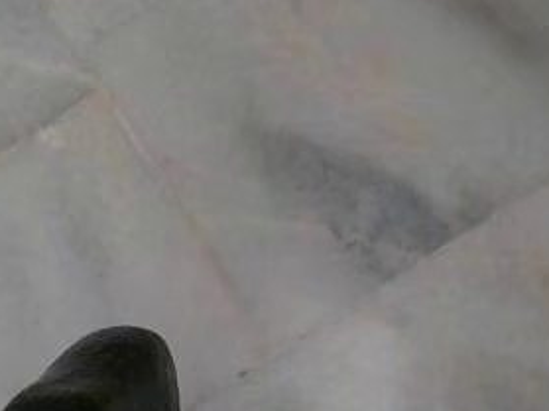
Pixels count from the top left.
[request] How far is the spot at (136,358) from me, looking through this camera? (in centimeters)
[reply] around 8.9cm
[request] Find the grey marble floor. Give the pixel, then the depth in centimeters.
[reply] (311,213), 68.0cm
